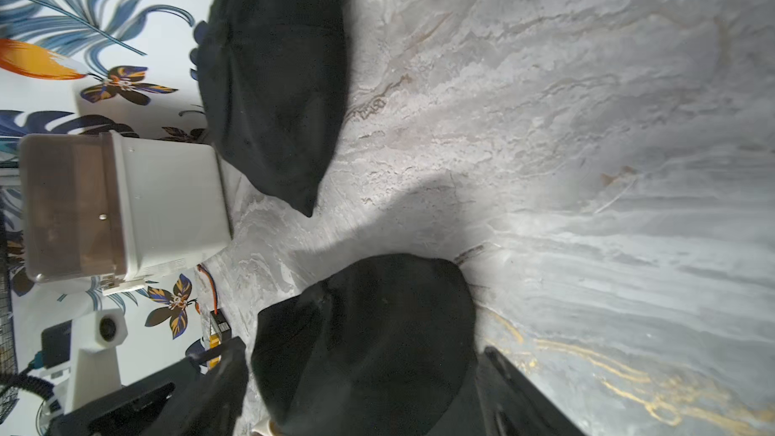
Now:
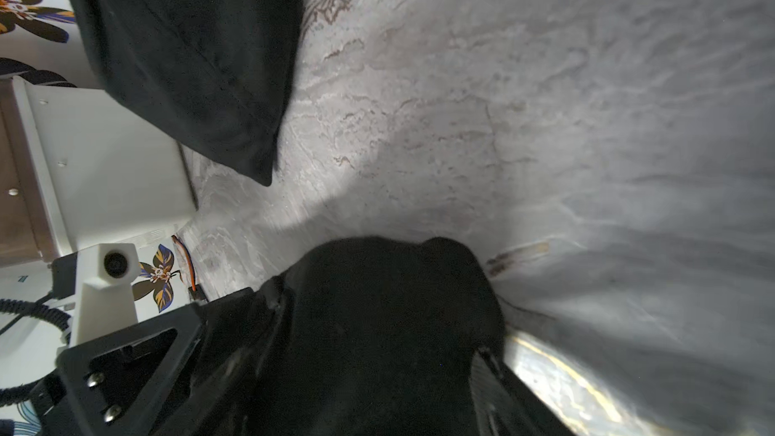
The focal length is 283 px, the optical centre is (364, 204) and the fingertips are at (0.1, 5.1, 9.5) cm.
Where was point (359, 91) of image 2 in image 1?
[381, 159]
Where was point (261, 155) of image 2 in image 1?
[311, 195]
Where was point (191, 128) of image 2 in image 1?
[271, 177]
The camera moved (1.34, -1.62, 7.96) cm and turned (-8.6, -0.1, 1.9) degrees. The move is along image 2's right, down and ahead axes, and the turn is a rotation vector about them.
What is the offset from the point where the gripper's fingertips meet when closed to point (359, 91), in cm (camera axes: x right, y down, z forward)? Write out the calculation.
In image 1: (381, 159)
Lens distortion: small
Corrected for the turn = (381, 159) rotated by (8.6, 0.1, -1.9) degrees = (380, 113)
Disparity in y = 113 - 91 = 22 px
Pixels from centre = 113 - 204 = -91 px
Depth = (focal length · move down - pixels from centre · move ahead) / disparity = (283 · (-1.62) - (-91) · 7.96) / 22 = (-458.46 - (-724.36)) / 22 = 265.9 / 22 = 12.1 cm
Right of the camera ≈ -0.2 cm
Down from the camera ≈ -4.5 cm
Offset = (right, down, depth) - fingertips = (-0.2, -4.5, 12.1) - (0.1, 5.1, 9.5) = (-0.3, -9.6, 2.6) cm
Between the fingers? no
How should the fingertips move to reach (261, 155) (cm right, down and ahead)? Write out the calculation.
In image 1: (311, 195)
Lens distortion: small
Corrected for the turn = (311, 195) rotated by (8.6, 0.1, -1.9) degrees = (310, 154)
Disparity in x = 310 - 261 = 49 px
Pixels from centre = 310 - 364 = -54 px
Depth = (focal length · move right - pixels from centre · move ahead) / disparity = (283 · 1.34 - (-54) · 7.96) / 49 = (379.22 - (-429.84)) / 49 = 809.06 / 49 = 16.5 cm
Right of the camera ≈ -6.0 cm
Down from the camera ≈ -2.7 cm
Offset = (right, down, depth) - fingertips = (-6.0, -2.7, 16.5) - (0.1, 5.1, 9.5) = (-6.1, -7.8, 7.0) cm
Between the fingers? no
